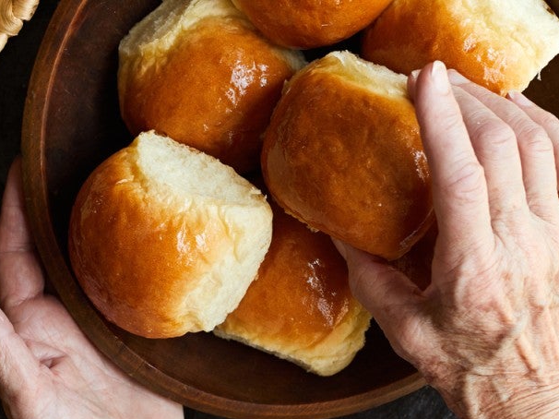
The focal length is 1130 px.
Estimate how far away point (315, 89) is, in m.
0.441
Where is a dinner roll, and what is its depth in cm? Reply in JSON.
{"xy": [167, 237], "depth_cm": 45.2}
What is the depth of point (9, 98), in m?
0.560
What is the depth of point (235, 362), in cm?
51.7
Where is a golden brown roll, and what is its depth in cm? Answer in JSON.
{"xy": [350, 155], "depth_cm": 43.2}
